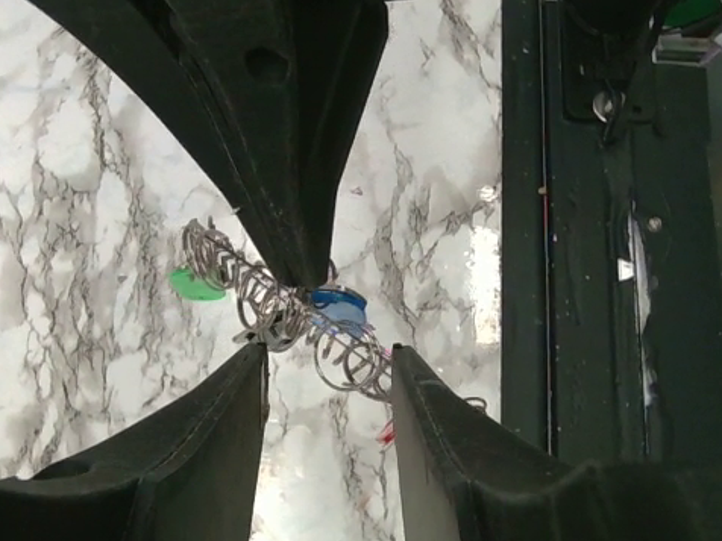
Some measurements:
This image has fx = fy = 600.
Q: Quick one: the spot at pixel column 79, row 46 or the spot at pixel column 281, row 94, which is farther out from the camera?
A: the spot at pixel column 79, row 46
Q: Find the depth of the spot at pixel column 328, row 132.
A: 16.0 centimeters
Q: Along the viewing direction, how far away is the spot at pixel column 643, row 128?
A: 46.5 centimeters
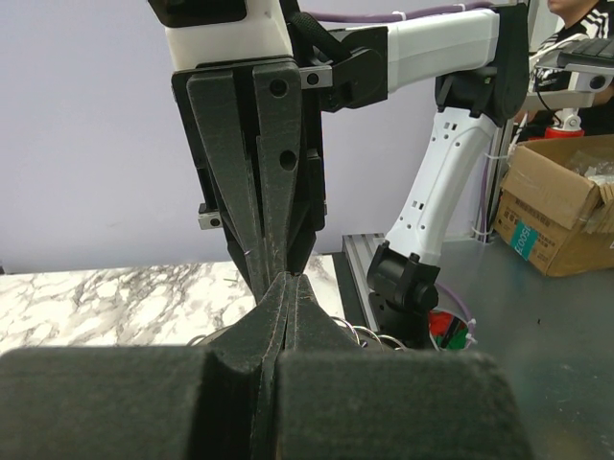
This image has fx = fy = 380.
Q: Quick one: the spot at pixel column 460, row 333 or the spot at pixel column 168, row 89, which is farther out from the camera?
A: the spot at pixel column 168, row 89
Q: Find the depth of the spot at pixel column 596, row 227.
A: 60.9 centimeters
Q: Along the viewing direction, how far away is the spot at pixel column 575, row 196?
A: 58.8 centimeters
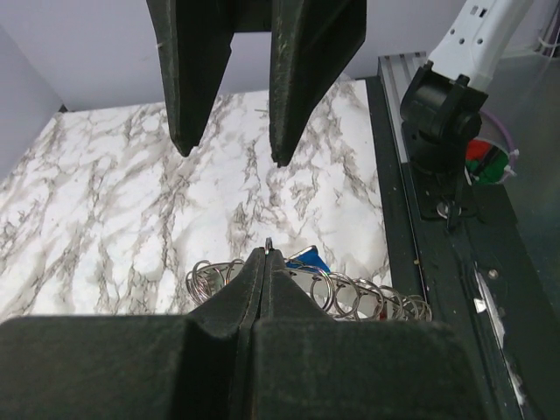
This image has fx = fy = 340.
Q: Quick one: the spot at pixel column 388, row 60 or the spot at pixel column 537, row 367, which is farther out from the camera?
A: the spot at pixel column 388, row 60
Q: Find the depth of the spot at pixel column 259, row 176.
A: 55.6 centimeters
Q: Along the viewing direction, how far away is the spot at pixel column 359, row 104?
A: 62.6 centimeters
